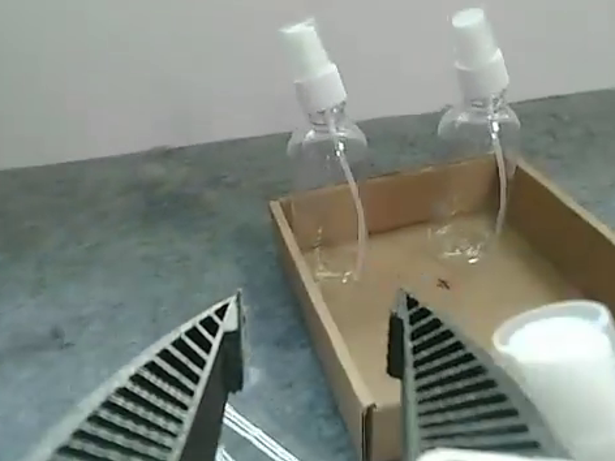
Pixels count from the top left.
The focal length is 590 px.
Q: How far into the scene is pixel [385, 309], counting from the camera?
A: approximately 31.7 cm
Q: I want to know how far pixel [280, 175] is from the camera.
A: approximately 43.2 cm
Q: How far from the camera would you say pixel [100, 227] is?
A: approximately 39.0 cm
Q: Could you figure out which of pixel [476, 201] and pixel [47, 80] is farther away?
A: pixel [47, 80]
